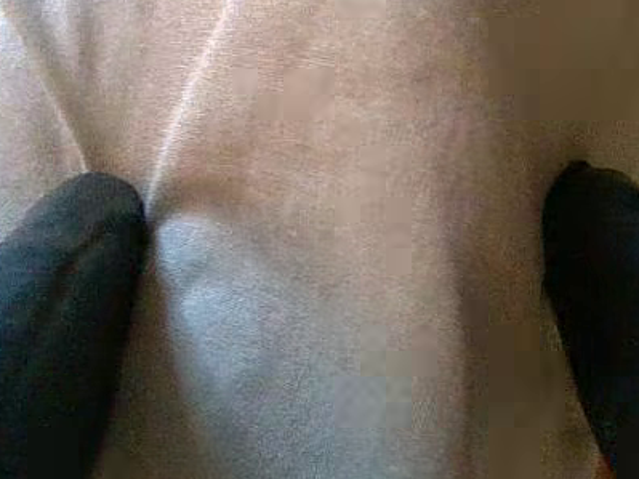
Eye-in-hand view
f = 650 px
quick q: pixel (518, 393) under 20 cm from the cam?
yes
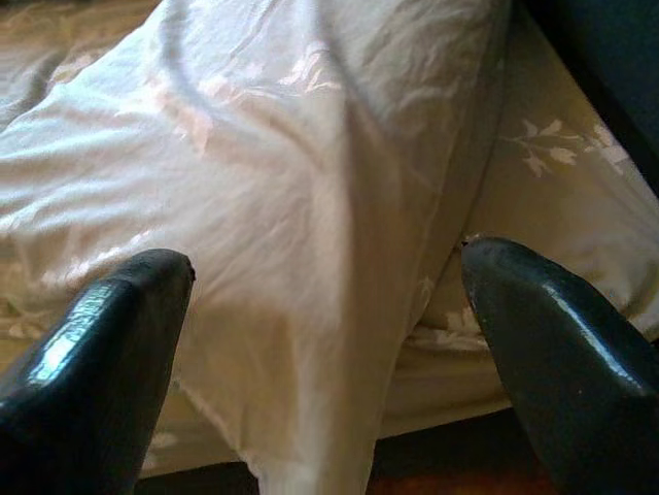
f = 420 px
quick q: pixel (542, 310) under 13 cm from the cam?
yes
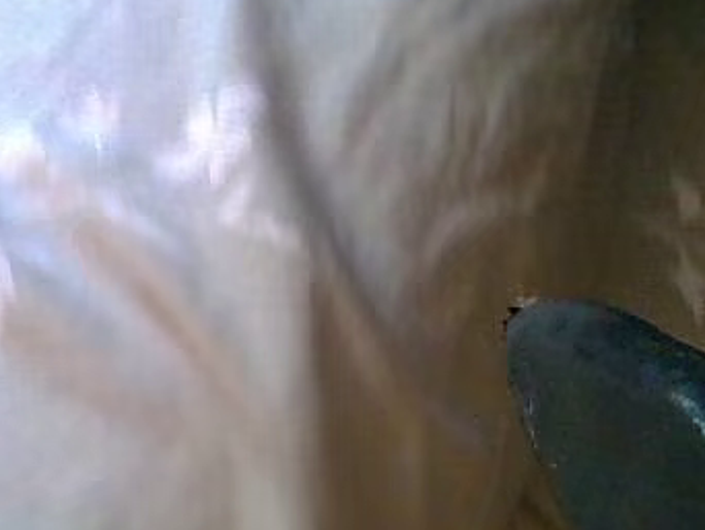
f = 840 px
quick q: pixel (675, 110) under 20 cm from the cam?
no
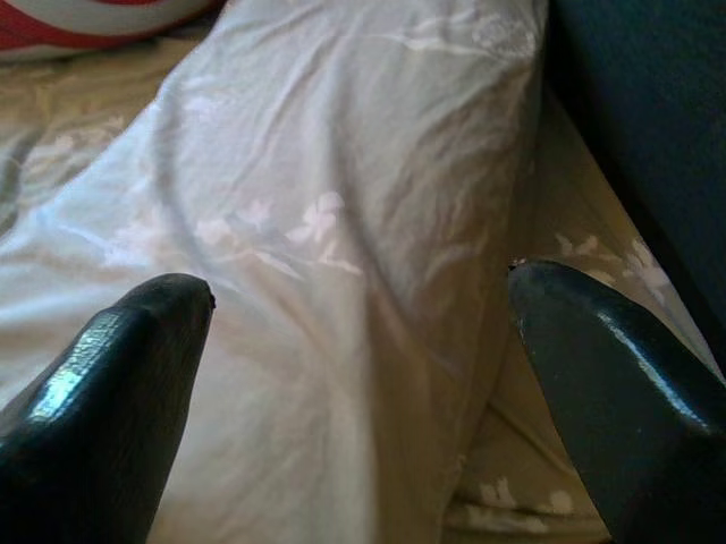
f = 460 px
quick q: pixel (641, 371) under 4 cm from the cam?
no
